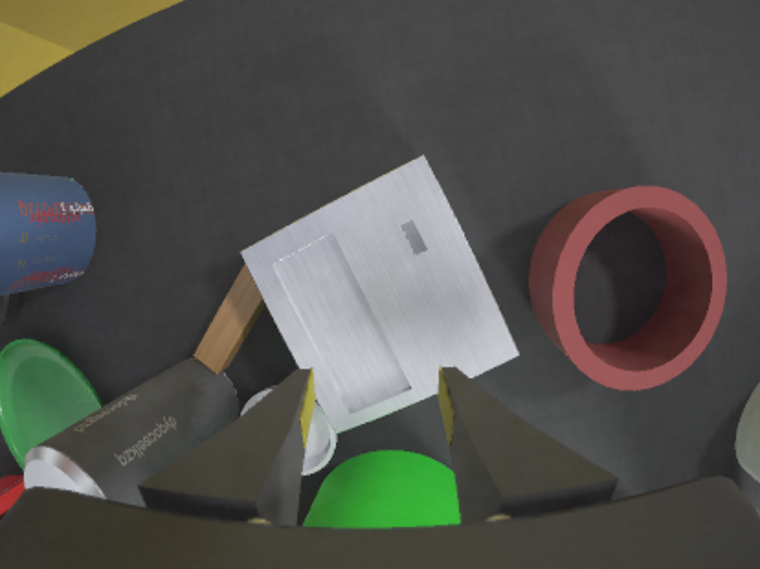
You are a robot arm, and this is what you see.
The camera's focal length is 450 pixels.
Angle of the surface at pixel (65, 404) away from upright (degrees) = 90
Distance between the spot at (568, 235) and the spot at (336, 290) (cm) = 10.5
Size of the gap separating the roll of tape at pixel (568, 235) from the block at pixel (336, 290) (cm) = 1.9
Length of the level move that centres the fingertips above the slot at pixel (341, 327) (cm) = 2.4
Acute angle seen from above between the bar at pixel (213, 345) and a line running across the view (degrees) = 56
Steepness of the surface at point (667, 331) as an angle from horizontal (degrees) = 90
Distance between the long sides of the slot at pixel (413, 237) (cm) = 0.6
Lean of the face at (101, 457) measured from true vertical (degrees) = 0
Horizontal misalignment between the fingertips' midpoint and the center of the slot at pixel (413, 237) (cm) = 4.0
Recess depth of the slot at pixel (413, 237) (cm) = 0.7
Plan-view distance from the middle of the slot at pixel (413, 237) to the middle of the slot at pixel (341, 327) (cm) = 5.1
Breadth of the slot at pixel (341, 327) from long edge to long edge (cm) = 3.2
